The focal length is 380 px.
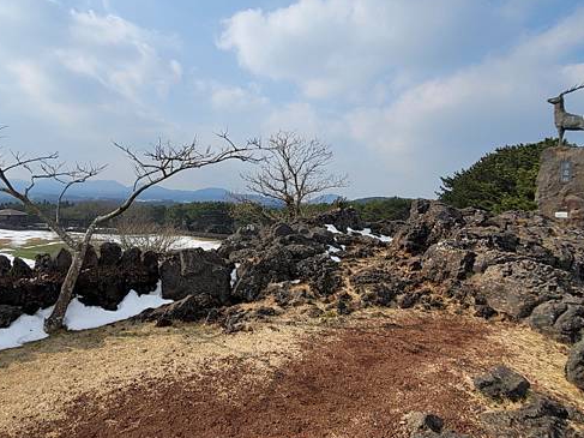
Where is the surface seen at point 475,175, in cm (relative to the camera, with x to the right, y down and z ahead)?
(1282, -306, 2785)

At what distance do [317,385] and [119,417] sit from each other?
8.16 feet

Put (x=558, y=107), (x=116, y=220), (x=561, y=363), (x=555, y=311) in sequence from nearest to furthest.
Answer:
1. (x=561, y=363)
2. (x=555, y=311)
3. (x=558, y=107)
4. (x=116, y=220)

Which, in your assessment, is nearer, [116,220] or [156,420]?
[156,420]

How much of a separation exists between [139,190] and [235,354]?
418 cm

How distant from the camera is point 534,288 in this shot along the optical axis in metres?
7.91

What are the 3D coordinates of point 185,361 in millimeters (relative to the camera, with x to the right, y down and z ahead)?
(-1694, 2249, 6061)

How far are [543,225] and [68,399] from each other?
45.0ft

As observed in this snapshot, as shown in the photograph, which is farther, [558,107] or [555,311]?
[558,107]

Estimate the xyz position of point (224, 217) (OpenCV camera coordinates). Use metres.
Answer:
(-6.85, -0.12, 38.49)

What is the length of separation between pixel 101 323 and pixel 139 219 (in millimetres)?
24067

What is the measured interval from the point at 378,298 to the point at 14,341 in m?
7.38

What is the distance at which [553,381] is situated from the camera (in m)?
5.55

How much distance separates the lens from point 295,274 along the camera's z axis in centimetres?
1003

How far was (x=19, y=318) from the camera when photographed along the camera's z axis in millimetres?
7658

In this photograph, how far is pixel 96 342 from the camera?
23.1ft

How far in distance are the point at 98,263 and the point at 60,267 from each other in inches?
33.8

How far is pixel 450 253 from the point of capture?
964 centimetres

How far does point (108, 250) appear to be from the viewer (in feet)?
31.2

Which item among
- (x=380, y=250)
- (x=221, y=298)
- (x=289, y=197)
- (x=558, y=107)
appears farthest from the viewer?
(x=289, y=197)

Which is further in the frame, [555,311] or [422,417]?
[555,311]

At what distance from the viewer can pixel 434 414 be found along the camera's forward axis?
447 centimetres

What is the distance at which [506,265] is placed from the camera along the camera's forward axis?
8.73m
